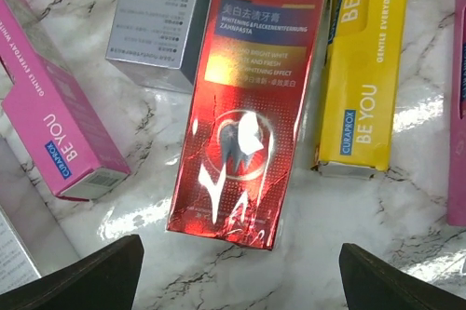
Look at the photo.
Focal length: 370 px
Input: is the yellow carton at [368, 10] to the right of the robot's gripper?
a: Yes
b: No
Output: a: Yes
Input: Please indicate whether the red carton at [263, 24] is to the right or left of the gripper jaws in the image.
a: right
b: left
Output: a: right
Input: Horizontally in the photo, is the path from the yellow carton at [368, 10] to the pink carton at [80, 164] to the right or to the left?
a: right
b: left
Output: b: left
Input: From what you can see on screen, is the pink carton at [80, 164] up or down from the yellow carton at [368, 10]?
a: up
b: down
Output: b: down
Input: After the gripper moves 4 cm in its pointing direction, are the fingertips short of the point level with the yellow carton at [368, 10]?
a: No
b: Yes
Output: b: Yes
